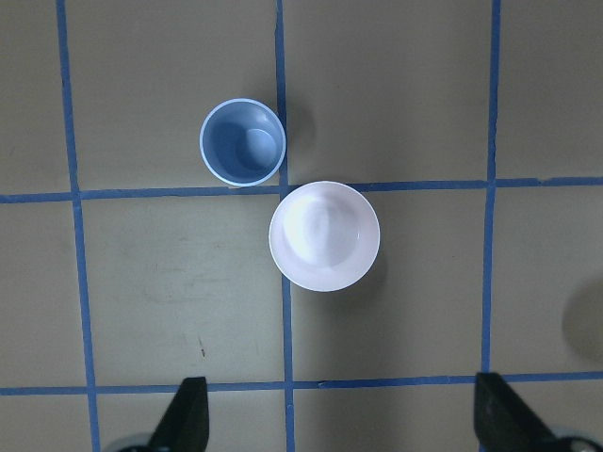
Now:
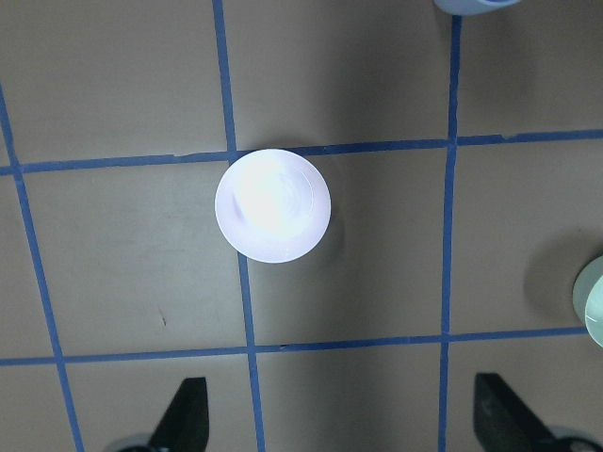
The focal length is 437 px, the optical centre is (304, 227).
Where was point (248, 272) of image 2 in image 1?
[291, 304]
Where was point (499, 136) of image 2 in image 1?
[535, 179]
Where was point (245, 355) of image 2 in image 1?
[282, 391]
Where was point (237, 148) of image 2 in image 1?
[289, 182]
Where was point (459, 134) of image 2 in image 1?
[497, 176]
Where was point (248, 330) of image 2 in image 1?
[286, 363]
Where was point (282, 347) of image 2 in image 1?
[320, 383]
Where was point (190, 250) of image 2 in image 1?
[236, 280]
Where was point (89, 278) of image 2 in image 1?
[133, 305]
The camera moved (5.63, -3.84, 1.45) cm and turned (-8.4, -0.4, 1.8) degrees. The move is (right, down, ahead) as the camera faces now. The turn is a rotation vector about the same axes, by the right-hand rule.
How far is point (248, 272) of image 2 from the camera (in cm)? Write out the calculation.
Match in image 1: (291, 304)
Lens distortion: small
Without the rotation = (291, 304) rotated by (8.4, 0.4, -1.8) degrees = (296, 239)
Disparity in x = 296 - 248 = 48 px
Pixels from centre = 296 - 304 = -8 px
Depth = (focal length * move right - pixels from centre * move ahead) / disparity = (437 * 5.63 - (-8) * 1.45) / 48 = (2460.31 - (-11.6)) / 48 = 2471.91 / 48 = 51.5 cm
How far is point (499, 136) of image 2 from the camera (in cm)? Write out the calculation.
Match in image 1: (535, 179)
Lens distortion: small
Without the rotation = (535, 179) rotated by (8.4, 0.4, -1.8) degrees = (543, 105)
Disparity in x = 543 - 499 = 44 px
Pixels from centre = 543 - 304 = 239 px
Depth = (focal length * move right - pixels from centre * move ahead) / disparity = (437 * 5.63 - 239 * 1.45) / 44 = (2460.31 - 346.55) / 44 = 2113.76 / 44 = 48.0 cm
